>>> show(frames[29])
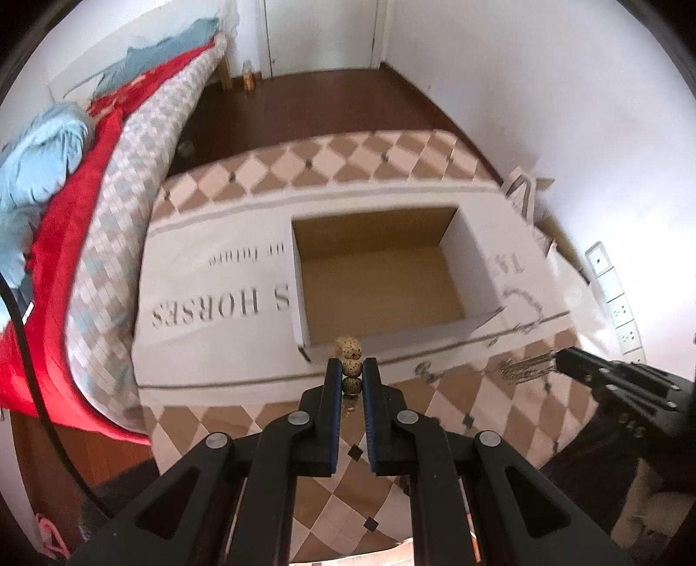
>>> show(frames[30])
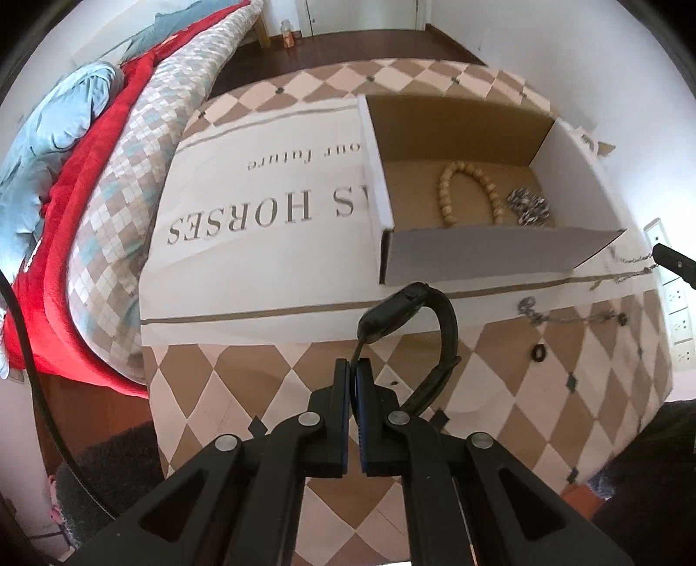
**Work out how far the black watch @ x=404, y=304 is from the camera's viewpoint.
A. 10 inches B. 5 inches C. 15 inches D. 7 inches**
B.

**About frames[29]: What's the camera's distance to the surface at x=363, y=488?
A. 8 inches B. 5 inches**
A.

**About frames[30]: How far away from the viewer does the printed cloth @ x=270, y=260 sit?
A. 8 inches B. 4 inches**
A.

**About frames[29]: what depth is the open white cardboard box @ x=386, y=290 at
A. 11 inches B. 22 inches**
A.

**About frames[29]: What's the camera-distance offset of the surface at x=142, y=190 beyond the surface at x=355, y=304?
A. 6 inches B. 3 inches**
B.

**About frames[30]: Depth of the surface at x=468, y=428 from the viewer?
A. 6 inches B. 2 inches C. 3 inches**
A.

